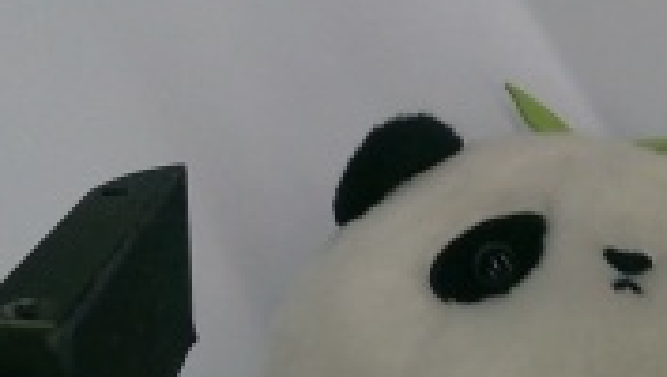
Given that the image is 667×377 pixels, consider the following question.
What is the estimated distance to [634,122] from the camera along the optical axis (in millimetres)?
287

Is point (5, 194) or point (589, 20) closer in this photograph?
point (5, 194)

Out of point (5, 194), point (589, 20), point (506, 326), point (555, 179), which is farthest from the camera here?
point (589, 20)

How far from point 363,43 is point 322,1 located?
2.2 cm

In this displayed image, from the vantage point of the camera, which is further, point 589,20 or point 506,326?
point 589,20

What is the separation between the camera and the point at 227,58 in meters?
0.288

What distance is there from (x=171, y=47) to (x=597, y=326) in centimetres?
18.7

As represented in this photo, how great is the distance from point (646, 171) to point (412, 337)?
0.211ft

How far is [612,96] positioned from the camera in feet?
0.951

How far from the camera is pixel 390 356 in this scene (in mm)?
168

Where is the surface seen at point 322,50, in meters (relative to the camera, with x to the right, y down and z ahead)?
(-0.004, -0.049, 0.290)

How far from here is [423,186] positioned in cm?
19.9

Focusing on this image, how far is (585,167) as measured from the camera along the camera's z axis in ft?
0.597

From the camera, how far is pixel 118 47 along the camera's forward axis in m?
0.287

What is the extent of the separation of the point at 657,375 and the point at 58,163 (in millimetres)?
200

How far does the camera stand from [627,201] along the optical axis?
172mm

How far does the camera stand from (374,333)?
0.568 feet

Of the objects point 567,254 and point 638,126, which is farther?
point 638,126

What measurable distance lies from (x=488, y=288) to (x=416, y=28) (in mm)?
148

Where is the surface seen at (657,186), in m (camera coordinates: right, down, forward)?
(0.071, 0.000, 0.176)

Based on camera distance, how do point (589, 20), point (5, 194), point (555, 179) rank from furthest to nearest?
point (589, 20) → point (5, 194) → point (555, 179)

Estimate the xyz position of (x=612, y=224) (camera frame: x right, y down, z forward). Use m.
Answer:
(0.058, 0.007, 0.169)
